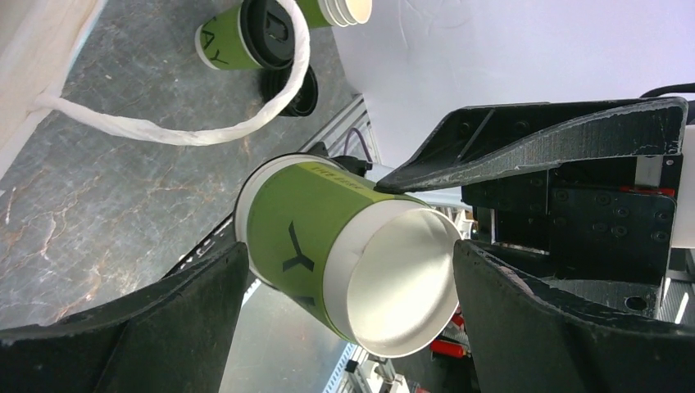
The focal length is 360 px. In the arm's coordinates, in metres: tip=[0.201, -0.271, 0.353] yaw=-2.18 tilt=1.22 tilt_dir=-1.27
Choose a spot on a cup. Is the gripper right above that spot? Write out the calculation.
Cup: at (351, 245)
Where the gripper would land: (348, 241)
Error right in the image ≈ -0.019 m
Error up in the image ≈ 0.003 m
Image right, in the arm's axes = (cos(yaw), sin(yaw)) = (cos(-2.18), sin(-2.18)) = (-0.572, -0.820)
Image up, in the arm's axes = (-sin(yaw), cos(yaw)) = (0.820, -0.572)
Move = error right × image right + error up × image up = -0.019 × (-0.572, -0.820) + 0.003 × (0.820, -0.572) = (0.013, 0.014) m
Goal = tip + move = (0.201, -0.271) + (0.013, 0.014) = (0.214, -0.257) m
Length of the move = √(0.013² + 0.014²) = 0.019 m
Lined up (within 0.02 m)? 0.019 < 0.02, so yes
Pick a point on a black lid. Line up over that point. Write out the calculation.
Black lid: at (264, 18)
Where the gripper would land: (348, 241)
Error right in the image ≈ 0.173 m, after correcting for the viewing angle (in raw pixels, the point is left of the landing spot)
Error up in the image ≈ 0.211 m
Image right, in the arm's axes = (cos(yaw), sin(yaw)) = (cos(-2.18), sin(-2.18)) = (-0.572, -0.820)
Image up, in the arm's axes = (-sin(yaw), cos(yaw)) = (0.820, -0.572)
Move = error right × image right + error up × image up = 0.173 × (-0.572, -0.820) + 0.211 × (0.820, -0.572) = (0.074, -0.263) m
Goal = tip + move = (0.201, -0.271) + (0.074, -0.263) = (0.275, -0.534) m
Length of the move = √(0.074² + (-0.263)²) = 0.273 m
Lined up already (within 0.02 m)? 0.273 ≥ 0.02, so no
